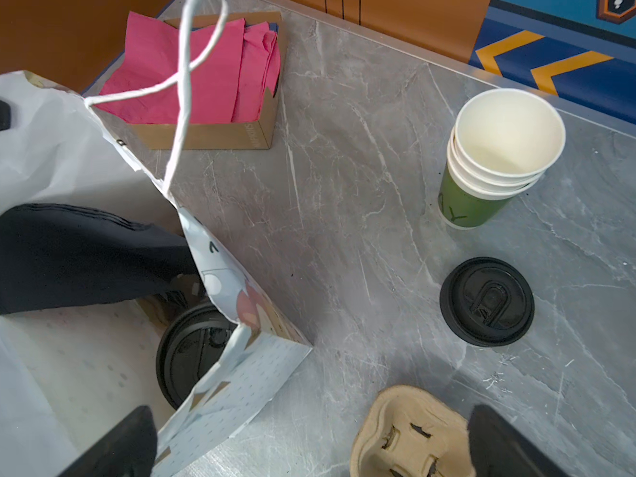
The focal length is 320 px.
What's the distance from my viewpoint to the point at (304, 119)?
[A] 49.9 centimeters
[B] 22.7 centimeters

A

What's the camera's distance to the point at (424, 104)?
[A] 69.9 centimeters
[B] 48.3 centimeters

B

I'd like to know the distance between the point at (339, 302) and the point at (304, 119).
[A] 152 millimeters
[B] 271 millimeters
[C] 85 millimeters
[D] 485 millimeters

B

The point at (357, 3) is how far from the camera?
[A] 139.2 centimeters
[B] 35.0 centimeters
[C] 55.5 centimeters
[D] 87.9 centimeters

C

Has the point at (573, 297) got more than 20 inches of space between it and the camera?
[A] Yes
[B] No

B

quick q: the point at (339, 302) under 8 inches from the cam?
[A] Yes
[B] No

B

